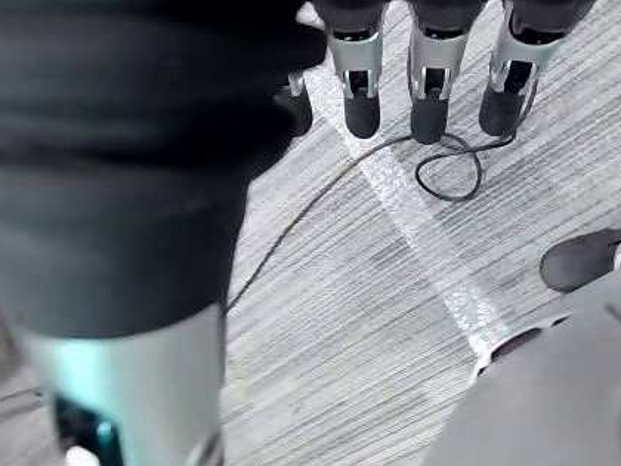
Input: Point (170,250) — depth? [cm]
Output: about 6.5 cm
